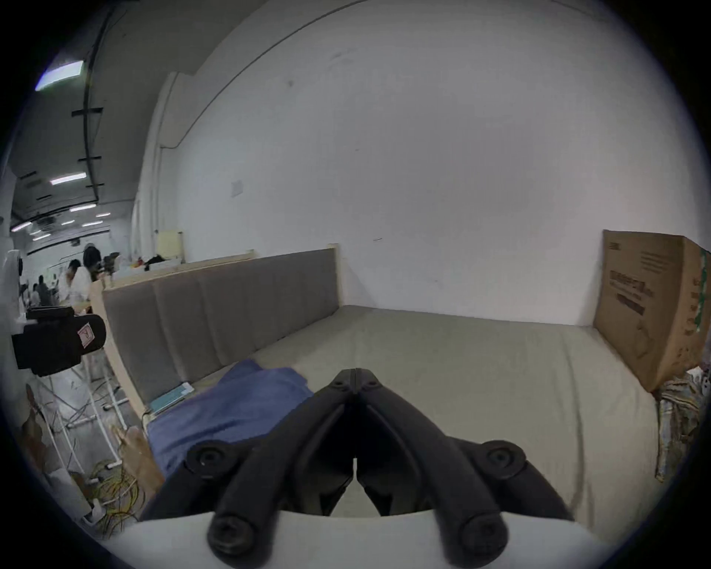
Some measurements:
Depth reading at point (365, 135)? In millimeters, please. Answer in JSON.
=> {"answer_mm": 1005}
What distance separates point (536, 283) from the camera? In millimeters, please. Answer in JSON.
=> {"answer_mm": 764}
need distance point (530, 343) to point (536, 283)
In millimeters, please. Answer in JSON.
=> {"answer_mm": 334}
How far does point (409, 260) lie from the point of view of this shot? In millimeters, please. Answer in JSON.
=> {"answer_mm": 1068}
